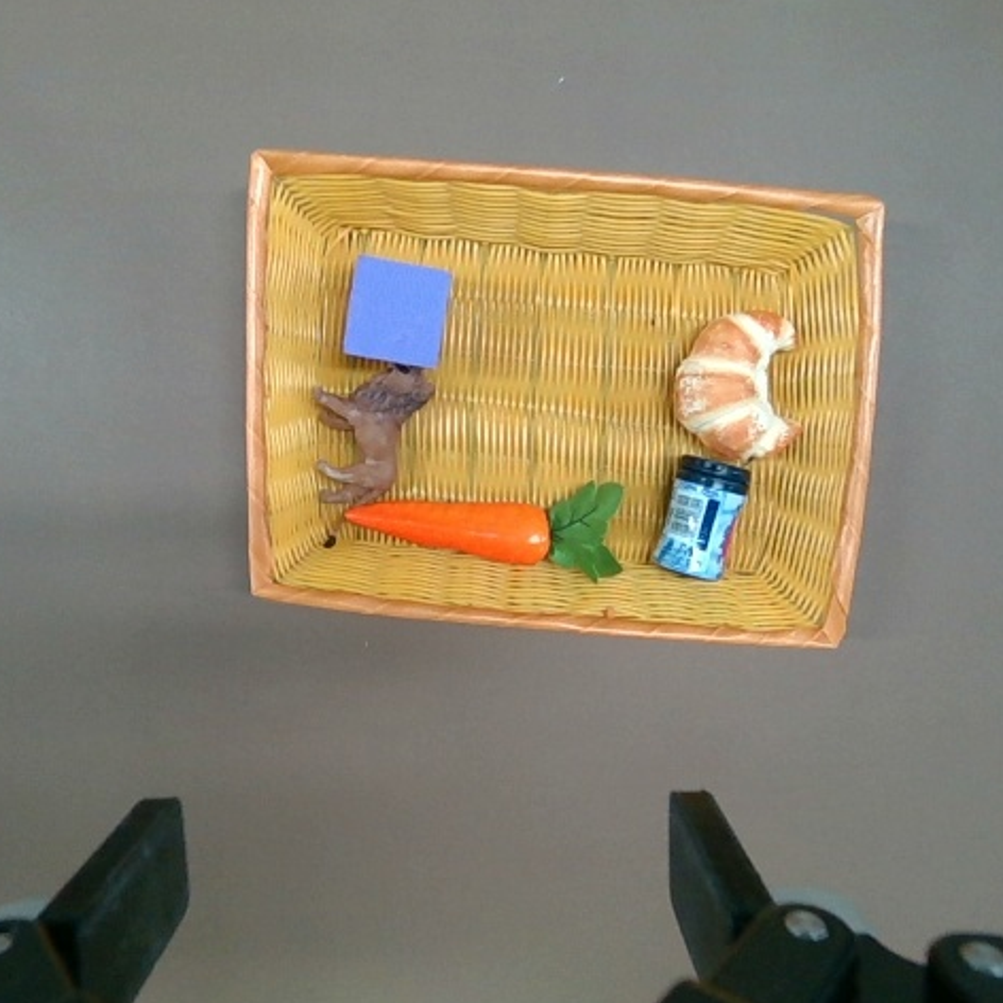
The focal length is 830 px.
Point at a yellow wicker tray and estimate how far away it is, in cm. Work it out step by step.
Position in the image: (587, 275)
Opposite edges: (247, 377), (872, 422)
Span in the image = sqrt((872 - 247)**2 + (422 - 377)**2) = 627 px
True span ~ 39.4 cm
Distance from the camera = focal length * true span / span in the image = 830 * 39.4 / 627 = 52.2 cm
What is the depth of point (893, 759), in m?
0.61
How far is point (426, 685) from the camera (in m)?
0.60
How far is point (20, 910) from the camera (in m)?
0.64
